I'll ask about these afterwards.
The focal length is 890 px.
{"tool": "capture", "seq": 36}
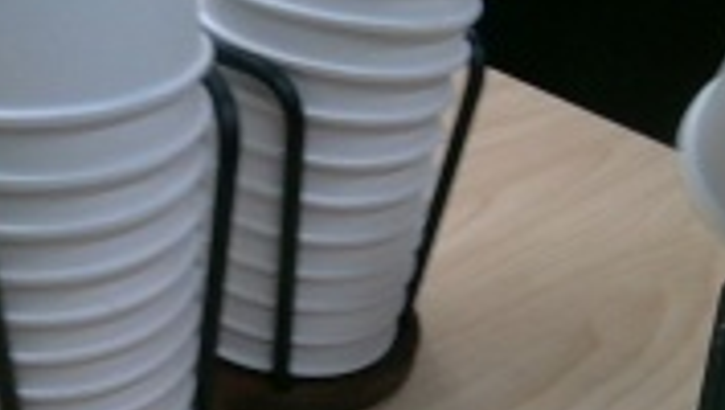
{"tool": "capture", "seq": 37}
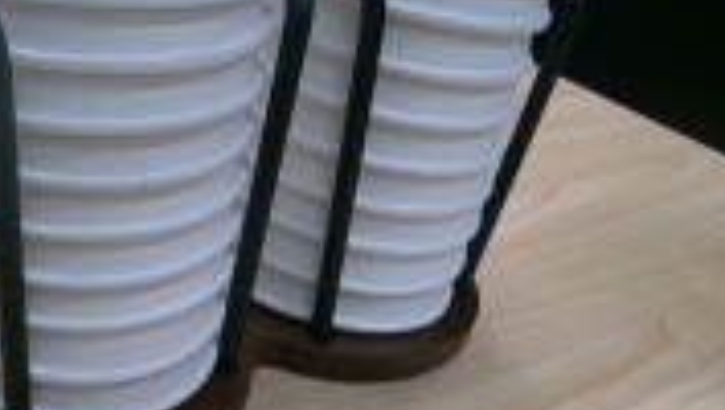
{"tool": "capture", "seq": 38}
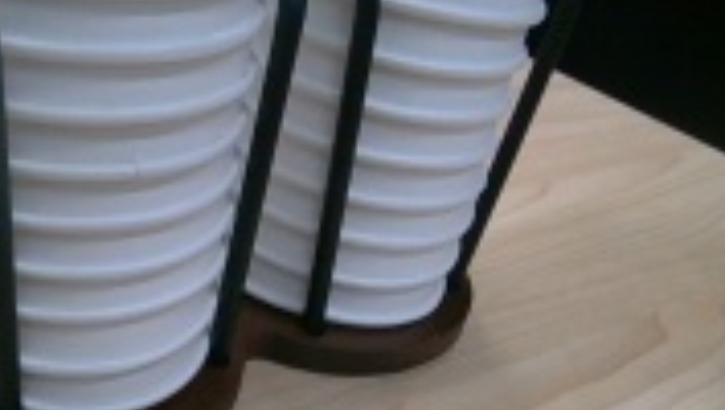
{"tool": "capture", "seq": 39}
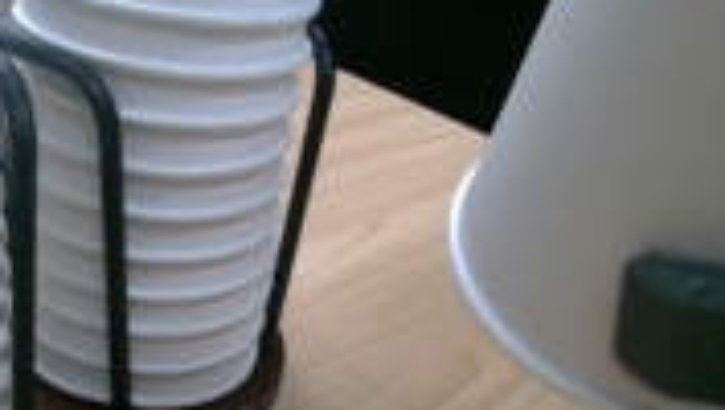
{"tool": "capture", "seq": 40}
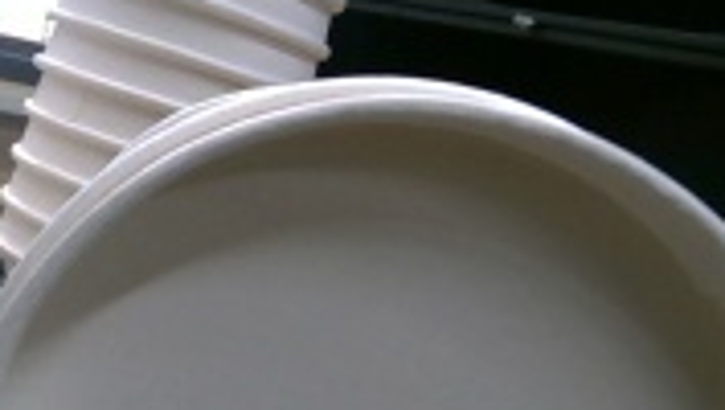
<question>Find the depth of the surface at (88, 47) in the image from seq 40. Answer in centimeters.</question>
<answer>24.6 cm</answer>
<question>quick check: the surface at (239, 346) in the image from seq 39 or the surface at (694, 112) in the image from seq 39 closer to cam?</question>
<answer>the surface at (694, 112) in the image from seq 39</answer>
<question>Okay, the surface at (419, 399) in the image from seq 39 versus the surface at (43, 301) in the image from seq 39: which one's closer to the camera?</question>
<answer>the surface at (43, 301) in the image from seq 39</answer>
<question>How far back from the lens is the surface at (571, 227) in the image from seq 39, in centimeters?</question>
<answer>15.1 cm</answer>
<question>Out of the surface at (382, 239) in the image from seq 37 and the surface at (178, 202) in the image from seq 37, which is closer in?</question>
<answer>the surface at (178, 202) in the image from seq 37</answer>
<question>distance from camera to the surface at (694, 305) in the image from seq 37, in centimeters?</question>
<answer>37.7 cm</answer>
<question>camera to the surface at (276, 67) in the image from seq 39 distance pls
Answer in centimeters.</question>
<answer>25.0 cm</answer>
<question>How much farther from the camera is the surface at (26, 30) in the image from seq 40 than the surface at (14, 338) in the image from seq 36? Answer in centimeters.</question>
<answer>186.6 cm</answer>
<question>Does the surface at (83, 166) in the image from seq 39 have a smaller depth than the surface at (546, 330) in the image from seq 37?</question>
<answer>yes</answer>
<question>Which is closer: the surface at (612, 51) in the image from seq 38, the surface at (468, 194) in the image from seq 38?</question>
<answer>the surface at (468, 194) in the image from seq 38</answer>
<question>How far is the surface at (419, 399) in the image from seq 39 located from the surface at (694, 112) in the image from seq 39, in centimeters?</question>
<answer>21.7 cm</answer>
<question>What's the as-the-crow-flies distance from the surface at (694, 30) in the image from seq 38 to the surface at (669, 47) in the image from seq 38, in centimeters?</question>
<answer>3.6 cm</answer>
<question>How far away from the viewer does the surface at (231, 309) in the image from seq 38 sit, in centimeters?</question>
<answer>24.7 cm</answer>
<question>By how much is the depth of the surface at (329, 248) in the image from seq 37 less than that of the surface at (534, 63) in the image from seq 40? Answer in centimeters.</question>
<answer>106.4 cm</answer>
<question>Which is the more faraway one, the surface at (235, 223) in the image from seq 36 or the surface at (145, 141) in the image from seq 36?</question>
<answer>the surface at (235, 223) in the image from seq 36</answer>
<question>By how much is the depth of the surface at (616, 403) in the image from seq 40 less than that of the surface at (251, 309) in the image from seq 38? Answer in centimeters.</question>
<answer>20.2 cm</answer>
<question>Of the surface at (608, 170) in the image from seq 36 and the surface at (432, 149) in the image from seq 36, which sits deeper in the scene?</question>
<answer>the surface at (608, 170) in the image from seq 36</answer>
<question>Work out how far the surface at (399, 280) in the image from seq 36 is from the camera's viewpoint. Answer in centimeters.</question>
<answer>32.6 cm</answer>
